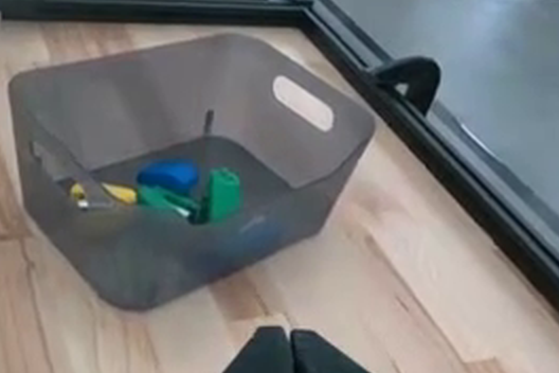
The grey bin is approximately 21.6 cm in width.
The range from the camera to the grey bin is 49.0 cm.
